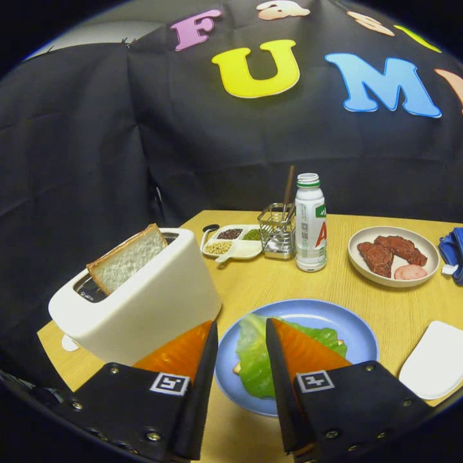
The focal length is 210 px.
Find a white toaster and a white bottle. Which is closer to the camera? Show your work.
White toaster: pixel (146, 302), depth ≈ 17.9 cm
White bottle: pixel (310, 224), depth ≈ 34.6 cm
Depths: 17.9 < 34.6
Closer: white toaster
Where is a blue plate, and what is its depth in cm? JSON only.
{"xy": [334, 321], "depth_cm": 25.1}
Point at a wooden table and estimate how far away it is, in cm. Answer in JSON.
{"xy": [404, 302], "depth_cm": 24.9}
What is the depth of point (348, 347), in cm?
20.9
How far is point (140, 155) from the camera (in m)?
0.79
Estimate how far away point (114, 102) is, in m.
0.58
